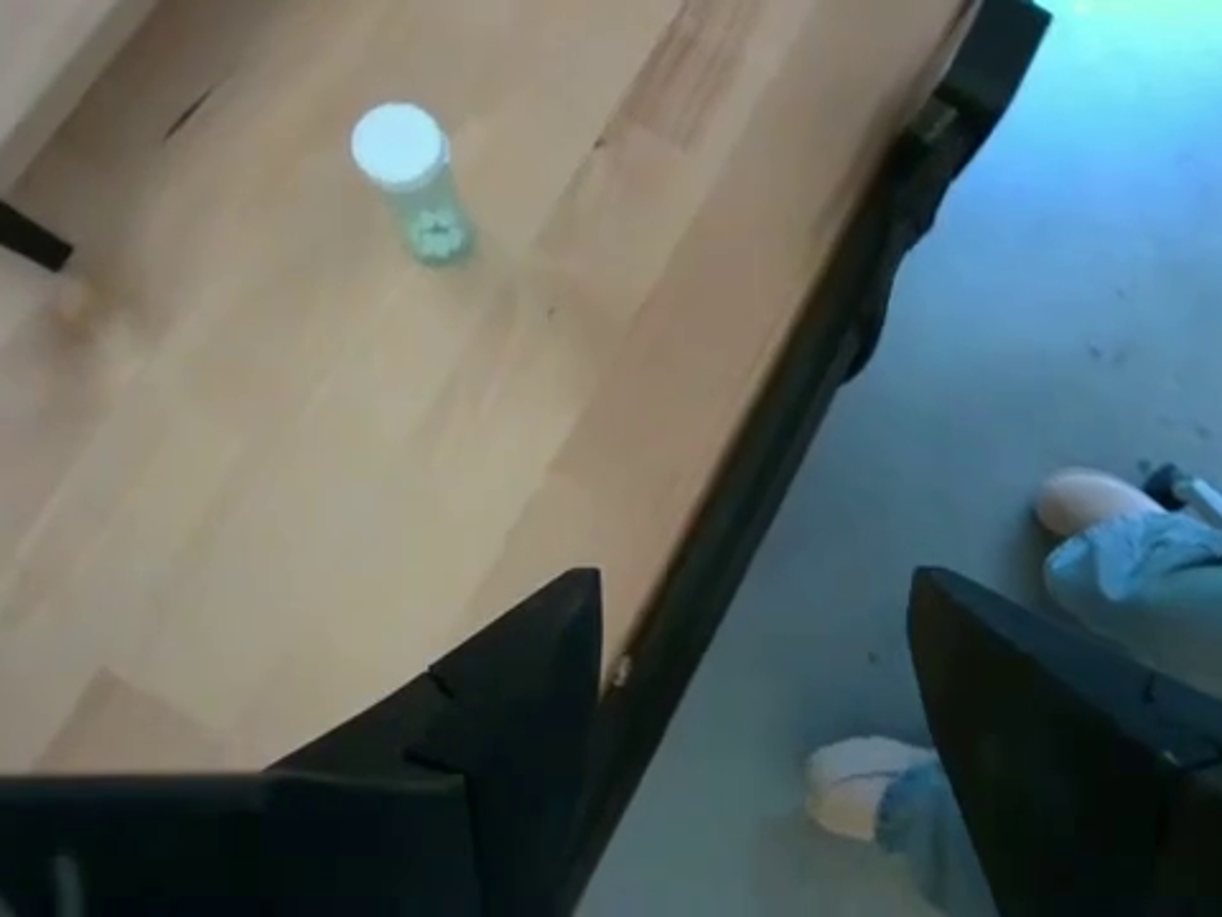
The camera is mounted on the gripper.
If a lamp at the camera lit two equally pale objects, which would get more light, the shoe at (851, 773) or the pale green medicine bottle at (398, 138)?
The pale green medicine bottle
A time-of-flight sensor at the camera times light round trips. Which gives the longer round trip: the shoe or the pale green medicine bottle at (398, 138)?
The shoe
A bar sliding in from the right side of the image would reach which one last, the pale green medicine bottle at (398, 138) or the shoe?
The pale green medicine bottle
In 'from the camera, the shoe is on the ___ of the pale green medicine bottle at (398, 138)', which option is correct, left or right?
Right
